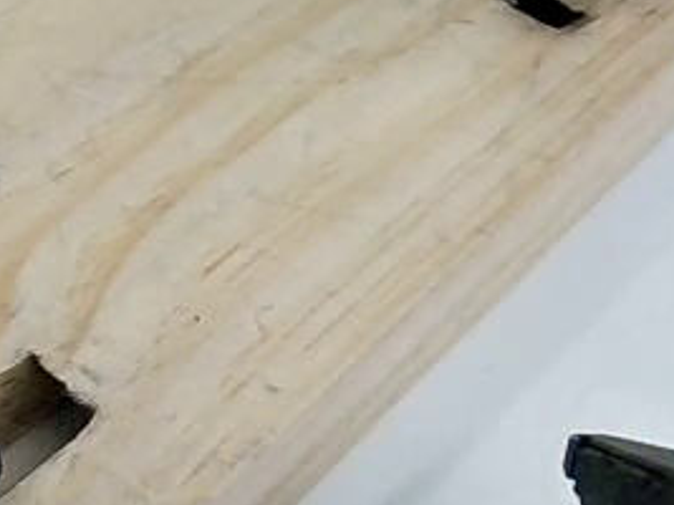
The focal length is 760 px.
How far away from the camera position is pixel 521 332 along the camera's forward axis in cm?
14.0

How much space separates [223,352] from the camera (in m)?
0.10

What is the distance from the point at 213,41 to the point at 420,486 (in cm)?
8.1

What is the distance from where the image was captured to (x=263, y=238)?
0.11 meters

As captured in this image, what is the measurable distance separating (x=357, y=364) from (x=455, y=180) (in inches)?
1.39

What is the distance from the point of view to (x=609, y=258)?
15.1 cm

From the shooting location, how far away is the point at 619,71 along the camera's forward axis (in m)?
0.14

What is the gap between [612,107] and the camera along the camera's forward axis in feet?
0.45

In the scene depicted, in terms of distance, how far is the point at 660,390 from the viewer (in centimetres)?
13.4

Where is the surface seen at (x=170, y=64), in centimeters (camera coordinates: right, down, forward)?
(-2.7, -3.0, 13.2)

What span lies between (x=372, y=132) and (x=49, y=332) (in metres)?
0.06

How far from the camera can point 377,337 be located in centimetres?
10.6

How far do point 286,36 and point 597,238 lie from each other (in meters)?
0.07

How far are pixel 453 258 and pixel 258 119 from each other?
3.7 centimetres

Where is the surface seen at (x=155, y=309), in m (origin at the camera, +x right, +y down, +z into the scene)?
(-0.025, 0.008, 0.104)

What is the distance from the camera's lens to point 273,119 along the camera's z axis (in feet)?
0.41

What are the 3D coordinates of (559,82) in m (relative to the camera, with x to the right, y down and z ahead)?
(0.036, -0.027, 0.139)
